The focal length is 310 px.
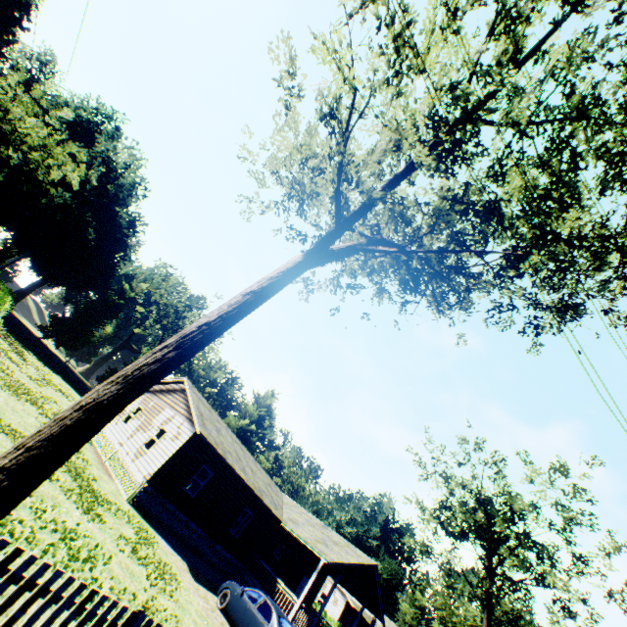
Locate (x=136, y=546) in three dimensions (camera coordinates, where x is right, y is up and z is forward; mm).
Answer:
(-6469, -8512, 11469)

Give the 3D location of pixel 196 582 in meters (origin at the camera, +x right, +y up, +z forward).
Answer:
(-5.25, -12.07, 14.07)

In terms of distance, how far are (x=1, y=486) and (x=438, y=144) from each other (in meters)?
12.1

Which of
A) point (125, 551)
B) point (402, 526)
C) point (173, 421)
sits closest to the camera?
point (125, 551)

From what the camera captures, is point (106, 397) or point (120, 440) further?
point (120, 440)

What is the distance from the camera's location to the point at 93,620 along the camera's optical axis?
407cm

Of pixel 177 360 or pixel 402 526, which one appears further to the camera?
pixel 402 526

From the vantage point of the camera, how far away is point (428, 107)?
7.97m

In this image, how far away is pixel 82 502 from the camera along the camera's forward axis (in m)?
10.8

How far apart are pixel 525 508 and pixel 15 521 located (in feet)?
105

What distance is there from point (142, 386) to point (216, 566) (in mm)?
21575

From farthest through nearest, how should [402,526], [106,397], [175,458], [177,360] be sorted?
[402,526], [175,458], [177,360], [106,397]

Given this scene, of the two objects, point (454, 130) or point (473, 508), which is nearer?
point (454, 130)

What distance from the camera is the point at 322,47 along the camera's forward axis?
7.03 meters

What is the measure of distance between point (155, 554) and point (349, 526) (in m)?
59.9

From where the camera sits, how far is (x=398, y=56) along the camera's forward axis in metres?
6.79

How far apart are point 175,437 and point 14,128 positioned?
149 ft

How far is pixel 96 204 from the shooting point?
184ft

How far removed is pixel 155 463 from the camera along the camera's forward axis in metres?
17.2

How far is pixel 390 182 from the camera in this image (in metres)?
9.37

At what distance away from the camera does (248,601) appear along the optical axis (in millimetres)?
13102

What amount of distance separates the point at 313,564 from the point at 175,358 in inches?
1111

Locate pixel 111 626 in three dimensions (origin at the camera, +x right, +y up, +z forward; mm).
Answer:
(-2705, -4185, 4191)
